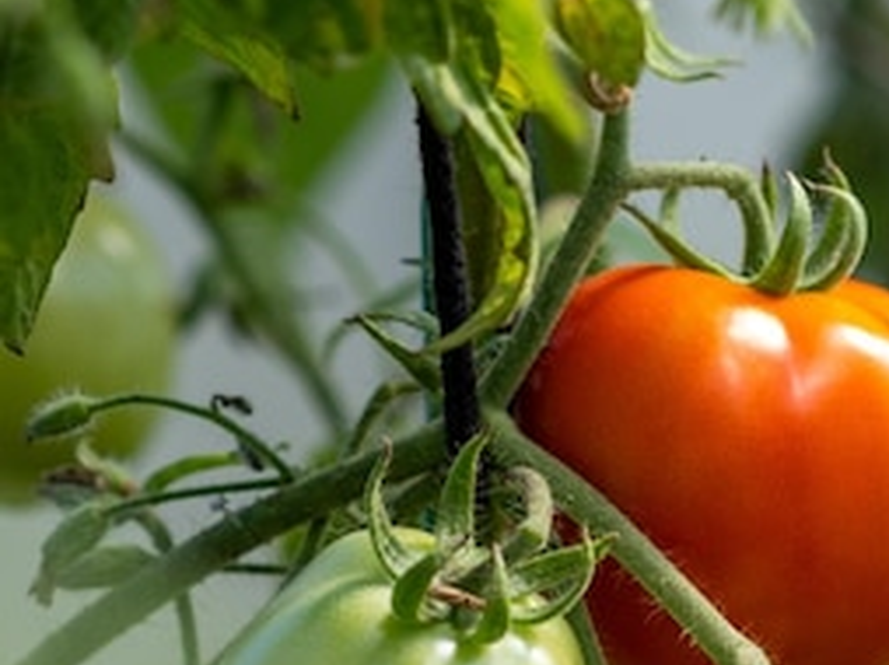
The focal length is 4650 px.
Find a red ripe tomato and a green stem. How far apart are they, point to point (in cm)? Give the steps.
Red ripe tomato: pixel (771, 470), depth ≈ 71.8 cm
Green stem: pixel (565, 264), depth ≈ 66.8 cm
Difference in the image plane ≈ 3.9 cm
Depth difference = 71.8 − 66.8 = 5.0 cm
Total distance = √(difference in the image plane² + depth difference²) = √(3.9² + 5.0²) = 6.3 cm
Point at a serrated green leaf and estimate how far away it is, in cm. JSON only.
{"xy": [600, 15], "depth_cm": 61.5}
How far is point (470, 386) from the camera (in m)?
0.67
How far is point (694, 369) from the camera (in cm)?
70.9
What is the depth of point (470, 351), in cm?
66.6
